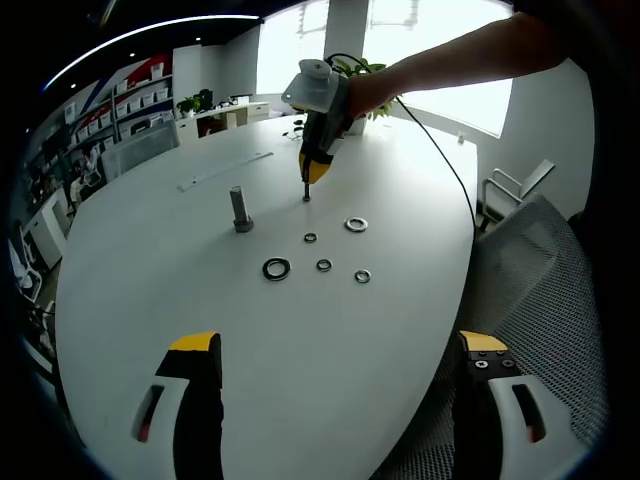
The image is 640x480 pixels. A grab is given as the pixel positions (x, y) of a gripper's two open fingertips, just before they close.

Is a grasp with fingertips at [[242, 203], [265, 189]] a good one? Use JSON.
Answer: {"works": false, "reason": "finger_hits_object"}

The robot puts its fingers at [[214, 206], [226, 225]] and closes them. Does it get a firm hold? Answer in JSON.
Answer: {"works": false, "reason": "misses"}

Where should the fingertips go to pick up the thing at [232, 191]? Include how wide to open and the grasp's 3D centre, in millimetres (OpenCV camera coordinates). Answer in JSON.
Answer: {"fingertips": [[221, 212], [257, 204]], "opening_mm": 54, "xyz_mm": [-132, -52, 279]}

